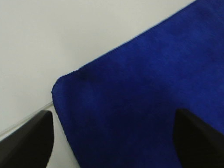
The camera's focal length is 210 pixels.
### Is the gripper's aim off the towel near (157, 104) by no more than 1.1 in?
no

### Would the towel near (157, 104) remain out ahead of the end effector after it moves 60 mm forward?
yes

